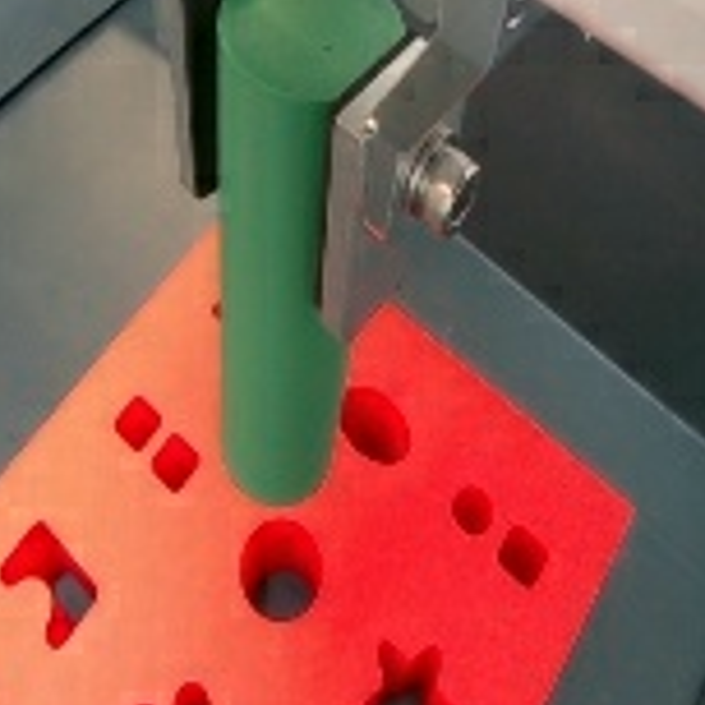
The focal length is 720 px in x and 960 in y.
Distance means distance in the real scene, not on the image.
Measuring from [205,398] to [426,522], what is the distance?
11.1cm

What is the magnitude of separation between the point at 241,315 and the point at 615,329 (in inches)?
12.35

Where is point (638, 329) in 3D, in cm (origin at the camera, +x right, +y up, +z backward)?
(15.2, 0.9, -41.0)

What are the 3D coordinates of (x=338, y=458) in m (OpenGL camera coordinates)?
(-0.007, -0.037, -0.334)

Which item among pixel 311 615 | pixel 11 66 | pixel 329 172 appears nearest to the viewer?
pixel 329 172

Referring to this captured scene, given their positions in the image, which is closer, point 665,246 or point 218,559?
point 218,559

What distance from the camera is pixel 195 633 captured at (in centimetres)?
29.4

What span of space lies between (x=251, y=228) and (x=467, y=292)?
0.315 meters

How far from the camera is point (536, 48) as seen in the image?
38.8 centimetres

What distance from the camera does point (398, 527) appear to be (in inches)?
12.70

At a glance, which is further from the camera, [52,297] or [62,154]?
[62,154]

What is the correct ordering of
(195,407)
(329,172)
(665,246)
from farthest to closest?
1. (665,246)
2. (195,407)
3. (329,172)

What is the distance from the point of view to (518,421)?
350 mm

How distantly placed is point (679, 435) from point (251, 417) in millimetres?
311

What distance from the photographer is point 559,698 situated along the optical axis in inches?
13.75

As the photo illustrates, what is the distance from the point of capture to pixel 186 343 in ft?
1.155

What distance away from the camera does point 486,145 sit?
0.425 meters

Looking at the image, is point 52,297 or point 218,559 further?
point 52,297

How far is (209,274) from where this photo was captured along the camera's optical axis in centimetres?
37.0

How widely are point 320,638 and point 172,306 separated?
0.146m

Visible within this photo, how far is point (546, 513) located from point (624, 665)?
0.077 m

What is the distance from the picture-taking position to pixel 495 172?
429mm

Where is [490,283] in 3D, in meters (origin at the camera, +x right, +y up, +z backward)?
(0.081, 0.031, -0.444)
